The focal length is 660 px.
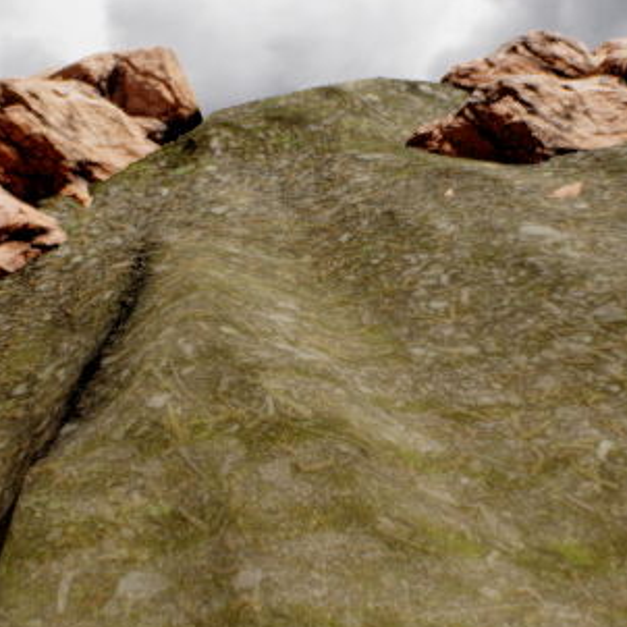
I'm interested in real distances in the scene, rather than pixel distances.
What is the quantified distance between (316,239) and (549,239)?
44.7 ft

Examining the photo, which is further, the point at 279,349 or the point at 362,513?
the point at 279,349

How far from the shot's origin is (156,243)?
4197cm

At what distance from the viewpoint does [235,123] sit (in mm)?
60612

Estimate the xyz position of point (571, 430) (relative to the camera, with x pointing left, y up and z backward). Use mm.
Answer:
(-8181, -3671, -20968)

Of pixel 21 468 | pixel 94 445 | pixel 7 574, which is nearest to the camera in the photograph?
pixel 7 574

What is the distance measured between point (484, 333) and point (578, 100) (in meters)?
28.1

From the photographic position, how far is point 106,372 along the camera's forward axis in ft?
85.8

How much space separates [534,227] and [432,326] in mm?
9540

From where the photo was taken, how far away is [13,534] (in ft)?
58.8

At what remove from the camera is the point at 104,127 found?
5881 centimetres

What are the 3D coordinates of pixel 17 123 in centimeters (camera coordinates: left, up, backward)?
(2384, 1542, -5362)

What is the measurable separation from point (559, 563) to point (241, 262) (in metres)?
22.2

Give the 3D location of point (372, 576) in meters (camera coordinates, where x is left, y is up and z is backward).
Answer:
(-1.37, -6.00, -15.45)

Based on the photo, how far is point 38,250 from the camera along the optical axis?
1880 inches

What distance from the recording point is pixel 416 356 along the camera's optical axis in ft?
85.2

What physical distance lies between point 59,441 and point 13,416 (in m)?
11.4

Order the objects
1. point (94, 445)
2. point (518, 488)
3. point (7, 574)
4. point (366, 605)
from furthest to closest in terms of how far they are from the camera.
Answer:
point (94, 445), point (518, 488), point (7, 574), point (366, 605)

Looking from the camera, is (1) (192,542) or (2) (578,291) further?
(2) (578,291)

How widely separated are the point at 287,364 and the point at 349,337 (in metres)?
5.27

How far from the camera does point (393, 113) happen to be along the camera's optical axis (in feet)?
204

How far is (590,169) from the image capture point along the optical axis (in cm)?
3968

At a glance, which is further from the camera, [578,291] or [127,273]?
[127,273]
